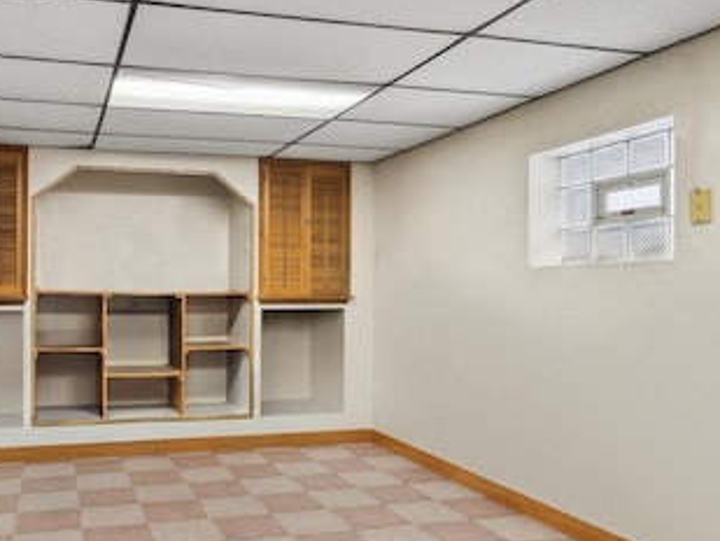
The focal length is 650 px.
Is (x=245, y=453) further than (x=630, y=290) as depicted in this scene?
Yes

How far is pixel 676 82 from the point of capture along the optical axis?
3.48 metres

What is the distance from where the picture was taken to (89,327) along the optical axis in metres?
5.44

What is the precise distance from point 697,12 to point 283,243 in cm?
333

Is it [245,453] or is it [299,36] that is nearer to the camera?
[299,36]

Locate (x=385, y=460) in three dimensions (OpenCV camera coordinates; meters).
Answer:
(0.16, 1.53, 5.35)

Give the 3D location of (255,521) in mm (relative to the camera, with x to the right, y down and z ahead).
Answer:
(-626, 1479, 3738)

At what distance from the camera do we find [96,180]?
5.49 meters

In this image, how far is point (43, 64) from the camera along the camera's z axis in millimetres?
2992

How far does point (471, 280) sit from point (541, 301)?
68 cm

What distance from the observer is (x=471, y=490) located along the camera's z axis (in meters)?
4.67

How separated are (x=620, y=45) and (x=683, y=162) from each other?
61 centimetres

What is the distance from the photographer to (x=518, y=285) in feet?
14.5

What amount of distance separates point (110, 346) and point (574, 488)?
3793mm

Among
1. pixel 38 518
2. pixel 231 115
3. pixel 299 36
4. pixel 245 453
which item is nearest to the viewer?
pixel 299 36

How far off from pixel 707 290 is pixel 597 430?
0.95 m

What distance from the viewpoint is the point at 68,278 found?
17.4ft

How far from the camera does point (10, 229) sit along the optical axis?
4598 mm

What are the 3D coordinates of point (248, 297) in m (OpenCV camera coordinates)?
(-0.98, 0.23, 5.52)

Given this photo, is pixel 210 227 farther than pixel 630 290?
Yes

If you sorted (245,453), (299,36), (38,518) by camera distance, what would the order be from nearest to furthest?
(299,36)
(38,518)
(245,453)

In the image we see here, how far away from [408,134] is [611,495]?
8.70 feet
